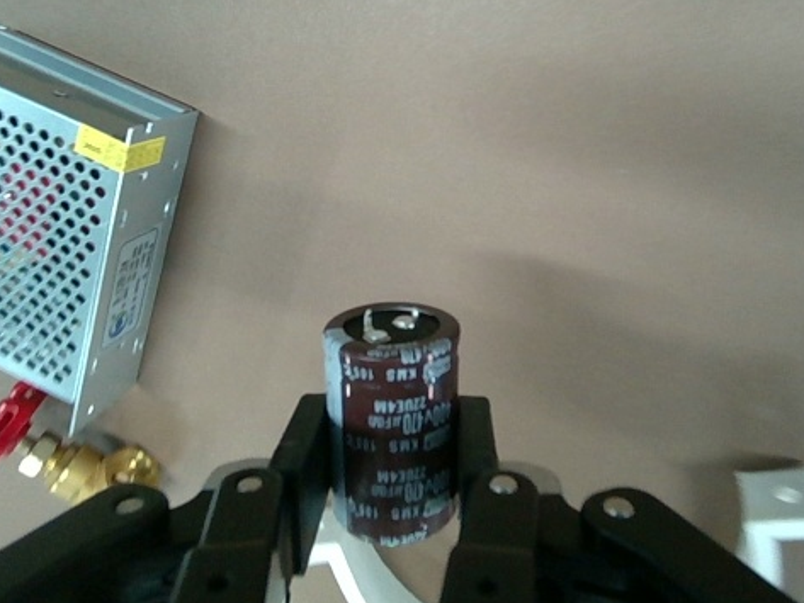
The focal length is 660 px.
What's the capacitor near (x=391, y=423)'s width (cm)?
It's about 2.7 cm across.
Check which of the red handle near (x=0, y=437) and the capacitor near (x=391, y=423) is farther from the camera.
The red handle, I'd say.
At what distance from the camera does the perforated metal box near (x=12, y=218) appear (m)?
0.231 m, roughly.
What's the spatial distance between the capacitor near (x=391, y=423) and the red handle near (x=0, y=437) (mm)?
About 215 mm, straight-line.
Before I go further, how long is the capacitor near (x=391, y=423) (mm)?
close to 53 mm
